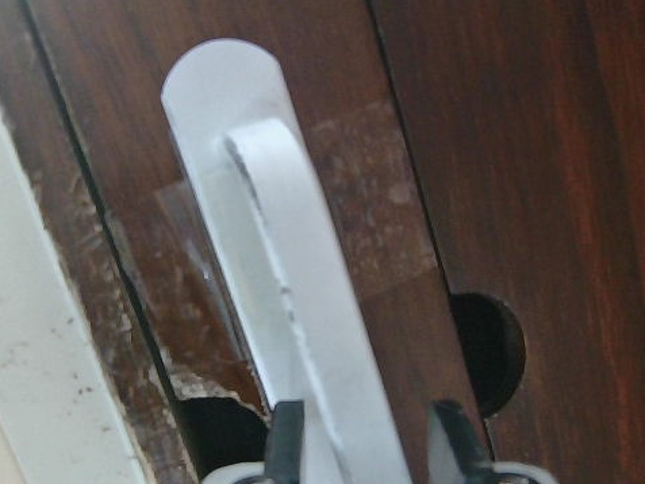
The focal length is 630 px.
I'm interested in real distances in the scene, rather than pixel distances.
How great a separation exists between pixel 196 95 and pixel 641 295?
5.67 inches

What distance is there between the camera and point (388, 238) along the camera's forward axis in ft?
0.565

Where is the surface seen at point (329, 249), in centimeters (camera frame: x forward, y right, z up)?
(13.0, 0.1, -0.2)

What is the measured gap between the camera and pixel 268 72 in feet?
0.515

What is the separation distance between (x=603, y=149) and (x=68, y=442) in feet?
0.553

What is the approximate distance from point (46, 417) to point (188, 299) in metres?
0.046

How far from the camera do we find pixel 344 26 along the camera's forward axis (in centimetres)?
16.5

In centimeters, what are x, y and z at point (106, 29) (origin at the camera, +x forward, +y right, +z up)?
(15.0, -5.1, 5.0)

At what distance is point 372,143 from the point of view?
0.169 meters

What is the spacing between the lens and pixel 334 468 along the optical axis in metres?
0.157

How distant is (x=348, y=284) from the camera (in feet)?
0.436

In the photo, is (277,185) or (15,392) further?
(15,392)

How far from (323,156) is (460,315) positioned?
0.198ft

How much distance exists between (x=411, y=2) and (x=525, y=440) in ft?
0.426

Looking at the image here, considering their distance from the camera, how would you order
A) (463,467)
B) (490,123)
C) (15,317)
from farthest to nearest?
(490,123) > (15,317) > (463,467)

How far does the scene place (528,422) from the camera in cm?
18.8

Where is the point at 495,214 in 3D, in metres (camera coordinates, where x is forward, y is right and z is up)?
(0.180, 0.049, 0.008)

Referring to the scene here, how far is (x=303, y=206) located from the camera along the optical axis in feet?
0.421

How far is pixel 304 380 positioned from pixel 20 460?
7.6 cm

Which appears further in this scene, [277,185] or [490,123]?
[490,123]

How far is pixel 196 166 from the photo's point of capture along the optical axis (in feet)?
0.502

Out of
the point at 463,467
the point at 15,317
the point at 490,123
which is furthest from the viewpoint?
the point at 490,123
